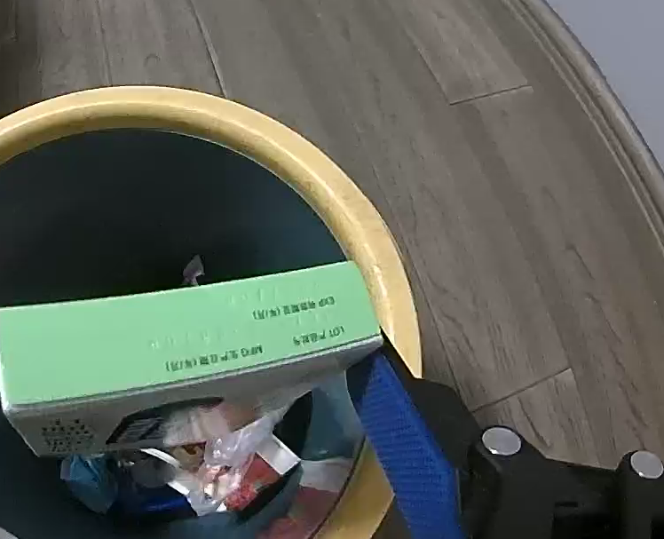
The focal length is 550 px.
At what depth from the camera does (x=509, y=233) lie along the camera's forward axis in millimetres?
531

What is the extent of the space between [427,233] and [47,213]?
355 mm

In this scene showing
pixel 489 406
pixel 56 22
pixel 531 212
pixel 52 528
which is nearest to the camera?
pixel 52 528

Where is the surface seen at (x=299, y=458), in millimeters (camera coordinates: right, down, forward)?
(-17, 137, 380)

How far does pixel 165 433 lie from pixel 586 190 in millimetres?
563

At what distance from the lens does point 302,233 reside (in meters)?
0.262

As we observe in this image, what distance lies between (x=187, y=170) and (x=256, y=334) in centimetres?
19.2

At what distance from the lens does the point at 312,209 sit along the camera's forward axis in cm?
24.0

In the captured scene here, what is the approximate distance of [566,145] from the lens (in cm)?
57.7

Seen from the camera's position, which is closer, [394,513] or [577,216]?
[394,513]

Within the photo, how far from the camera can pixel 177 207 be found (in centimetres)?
30.2

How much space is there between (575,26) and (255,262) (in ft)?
1.500

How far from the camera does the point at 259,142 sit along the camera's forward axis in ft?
0.775

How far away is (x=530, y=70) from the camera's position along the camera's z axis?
0.606 metres

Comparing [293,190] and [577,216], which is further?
[577,216]

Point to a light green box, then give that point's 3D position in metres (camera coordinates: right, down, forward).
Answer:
(185, 336), at (-0.025, 0.012, 0.091)

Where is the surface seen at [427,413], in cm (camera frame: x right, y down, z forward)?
(1.8, 2.6, 9.5)

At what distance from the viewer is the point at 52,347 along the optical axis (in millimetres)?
79
